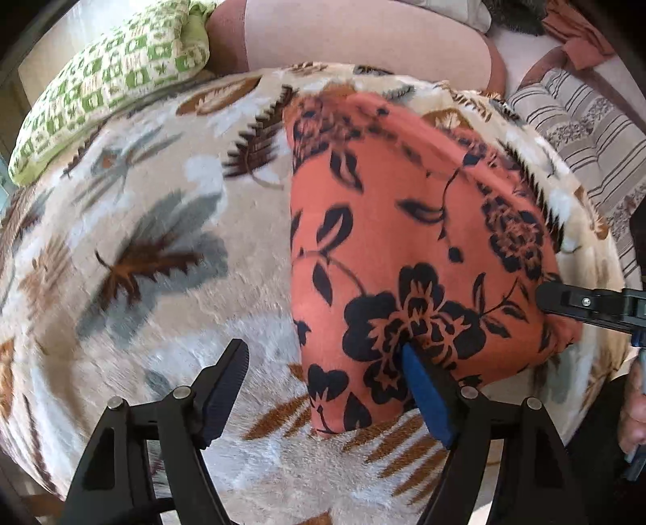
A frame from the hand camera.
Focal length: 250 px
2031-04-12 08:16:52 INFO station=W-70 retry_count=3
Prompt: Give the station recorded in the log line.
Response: The station recorded is W-70.

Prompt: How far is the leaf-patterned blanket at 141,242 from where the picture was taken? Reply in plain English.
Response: In camera coordinates, the leaf-patterned blanket at 141,242 has a depth of 17.4 centimeters.

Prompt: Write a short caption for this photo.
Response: Gripper reaching for a coral floral cloth

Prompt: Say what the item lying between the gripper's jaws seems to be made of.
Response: It seems to be made of soft woven fabric.

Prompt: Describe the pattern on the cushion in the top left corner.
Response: Green and white geometric print

